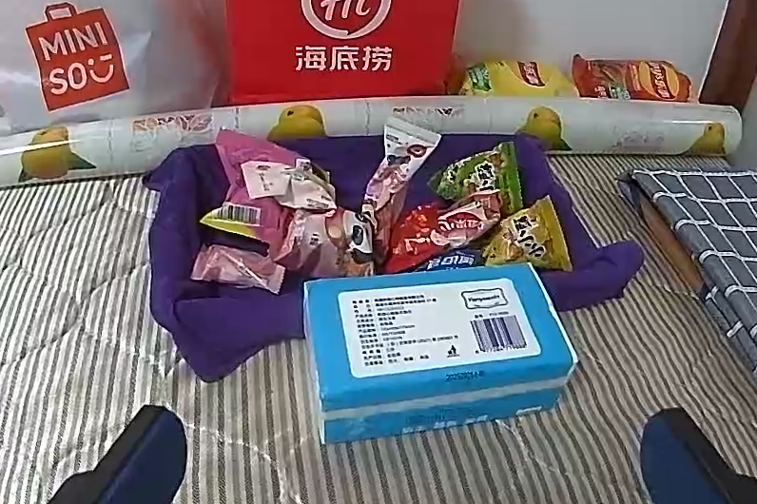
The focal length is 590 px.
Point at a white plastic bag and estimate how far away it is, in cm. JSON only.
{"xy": [72, 9], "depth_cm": 41.7}
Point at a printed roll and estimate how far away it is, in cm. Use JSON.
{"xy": [329, 128], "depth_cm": 53.3}
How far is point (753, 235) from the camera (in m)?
0.52
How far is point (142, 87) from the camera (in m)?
0.49
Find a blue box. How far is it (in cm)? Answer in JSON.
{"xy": [434, 342], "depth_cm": 33.8}
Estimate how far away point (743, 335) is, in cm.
42.4
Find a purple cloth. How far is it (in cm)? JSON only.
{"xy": [224, 323], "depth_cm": 36.7}
